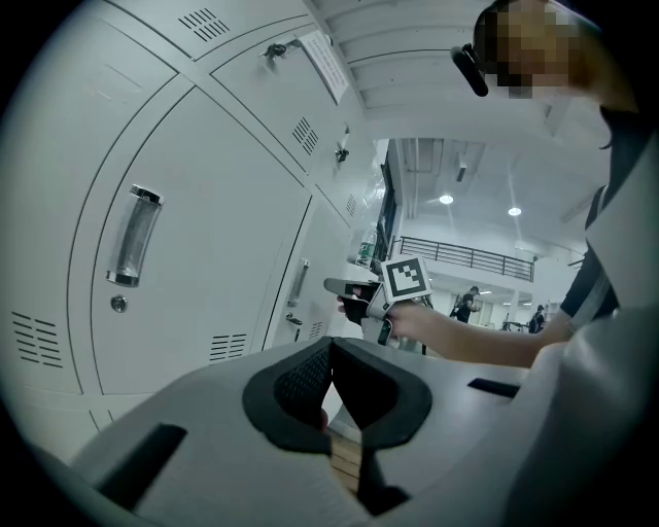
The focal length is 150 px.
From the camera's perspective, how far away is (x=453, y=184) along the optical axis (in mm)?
3810

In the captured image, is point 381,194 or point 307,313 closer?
point 307,313

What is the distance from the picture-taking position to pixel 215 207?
0.18 meters

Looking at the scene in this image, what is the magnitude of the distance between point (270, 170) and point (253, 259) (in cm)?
15.8

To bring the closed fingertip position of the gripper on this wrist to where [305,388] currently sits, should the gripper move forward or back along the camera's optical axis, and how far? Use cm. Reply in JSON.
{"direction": "back", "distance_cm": 4.0}

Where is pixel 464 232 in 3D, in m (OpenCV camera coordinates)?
(4.994, -1.070, 4.638)

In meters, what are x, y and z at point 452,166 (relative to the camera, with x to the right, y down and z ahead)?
(3.455, -2.674, 3.294)

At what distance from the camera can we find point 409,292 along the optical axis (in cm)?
21.1

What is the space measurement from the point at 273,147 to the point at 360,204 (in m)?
0.45

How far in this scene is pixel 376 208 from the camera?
0.94 meters

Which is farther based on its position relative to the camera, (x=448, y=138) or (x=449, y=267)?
(x=449, y=267)

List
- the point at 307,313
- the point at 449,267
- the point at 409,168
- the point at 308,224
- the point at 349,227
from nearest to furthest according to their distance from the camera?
1. the point at 308,224
2. the point at 307,313
3. the point at 349,227
4. the point at 409,168
5. the point at 449,267

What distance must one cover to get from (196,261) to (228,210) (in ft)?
0.28

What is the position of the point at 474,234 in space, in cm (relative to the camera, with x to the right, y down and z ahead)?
(527.2, -98.2, 443.2)

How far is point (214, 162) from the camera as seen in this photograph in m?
0.16

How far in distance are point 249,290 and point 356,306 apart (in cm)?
19.9

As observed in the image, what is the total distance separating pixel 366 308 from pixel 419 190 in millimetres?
5901

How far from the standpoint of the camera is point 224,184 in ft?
0.59

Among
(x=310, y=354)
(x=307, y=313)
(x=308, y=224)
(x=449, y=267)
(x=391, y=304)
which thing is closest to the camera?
(x=310, y=354)

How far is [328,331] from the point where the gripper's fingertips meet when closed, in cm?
46.4

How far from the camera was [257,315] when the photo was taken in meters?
0.27

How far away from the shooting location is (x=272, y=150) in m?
0.23

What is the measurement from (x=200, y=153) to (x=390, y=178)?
526.7cm

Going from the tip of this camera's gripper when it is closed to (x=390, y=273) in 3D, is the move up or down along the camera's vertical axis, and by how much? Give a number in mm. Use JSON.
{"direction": "up", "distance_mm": 34}

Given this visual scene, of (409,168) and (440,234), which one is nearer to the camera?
(409,168)

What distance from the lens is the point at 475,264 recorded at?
4.35 meters

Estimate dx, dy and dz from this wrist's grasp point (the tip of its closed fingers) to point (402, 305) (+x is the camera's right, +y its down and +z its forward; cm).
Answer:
(10.7, 1.7, 12.0)
